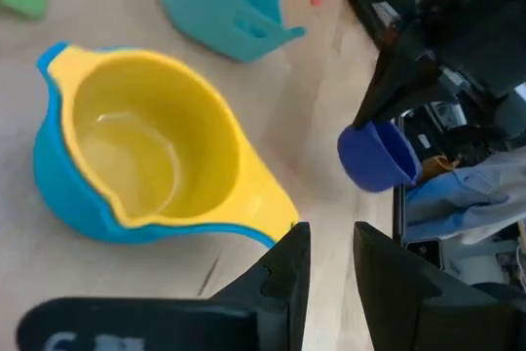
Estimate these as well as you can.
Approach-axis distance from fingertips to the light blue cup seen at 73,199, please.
1.5 cm
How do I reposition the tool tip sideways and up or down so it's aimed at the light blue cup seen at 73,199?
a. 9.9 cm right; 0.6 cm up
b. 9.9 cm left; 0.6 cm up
b
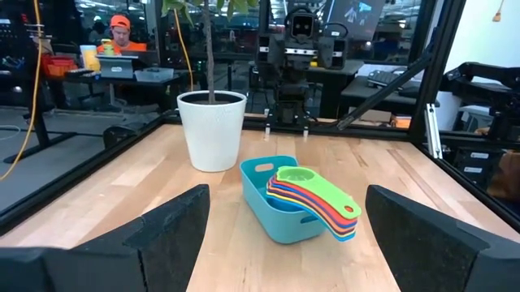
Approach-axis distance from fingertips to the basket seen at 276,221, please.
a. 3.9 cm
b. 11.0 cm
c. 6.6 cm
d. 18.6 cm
d
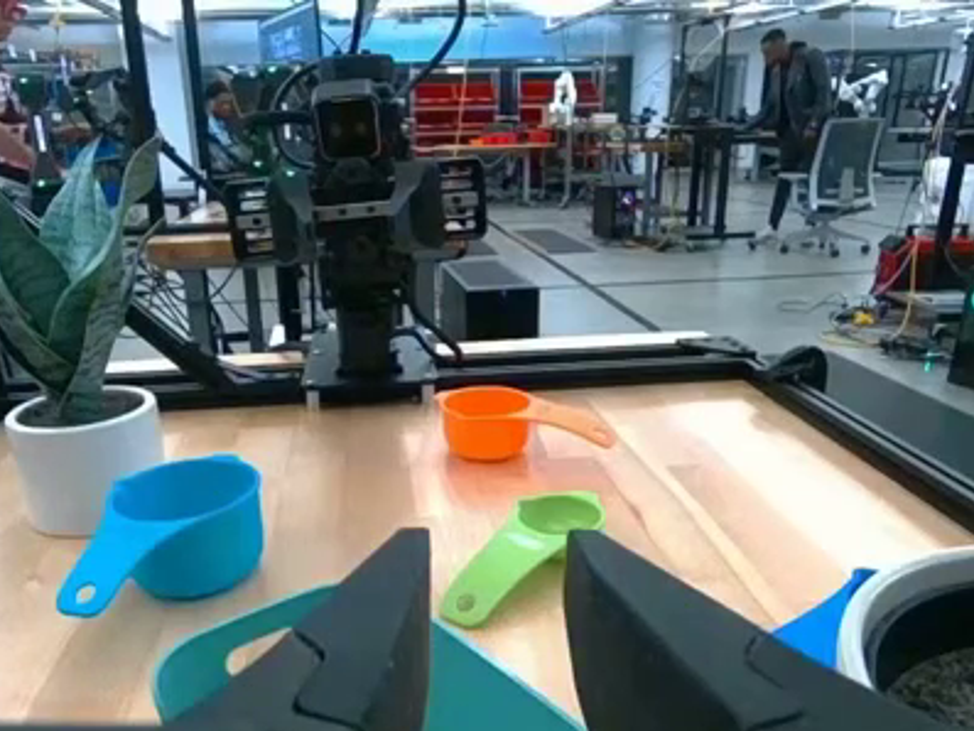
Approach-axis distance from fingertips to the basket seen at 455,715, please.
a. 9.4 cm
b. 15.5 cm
b
